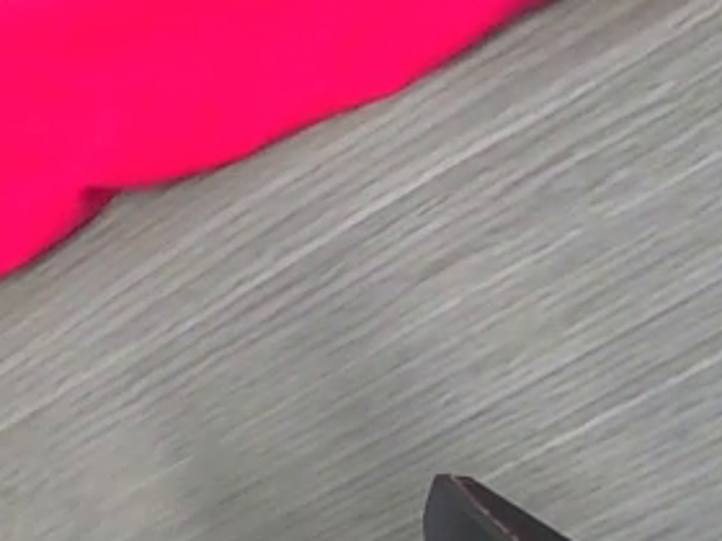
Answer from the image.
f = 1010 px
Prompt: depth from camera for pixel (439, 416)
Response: 215mm

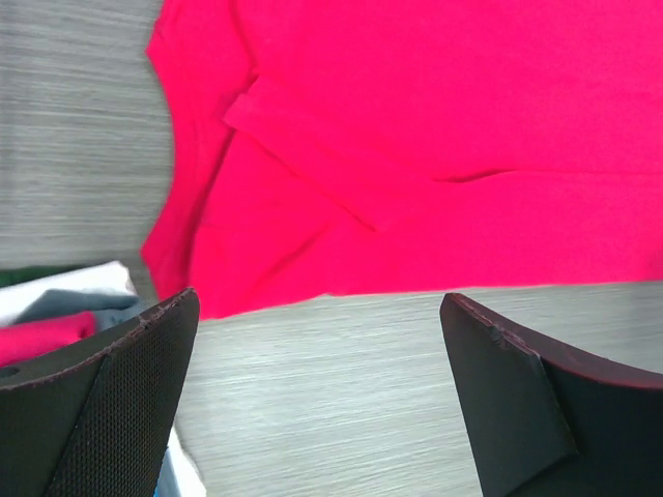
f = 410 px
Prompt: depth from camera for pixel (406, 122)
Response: 353mm

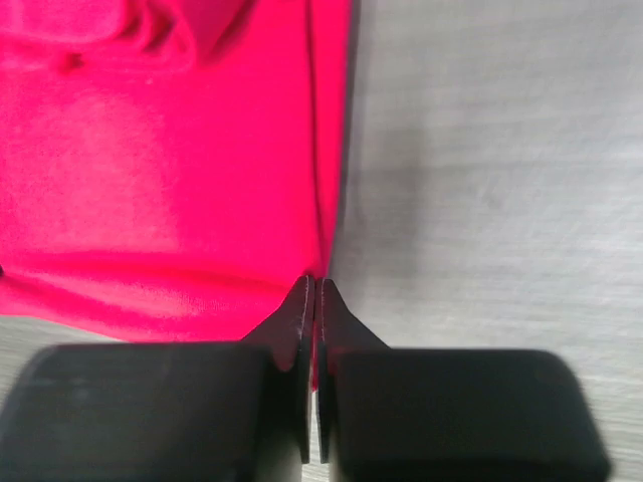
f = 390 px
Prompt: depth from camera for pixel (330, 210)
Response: 144mm

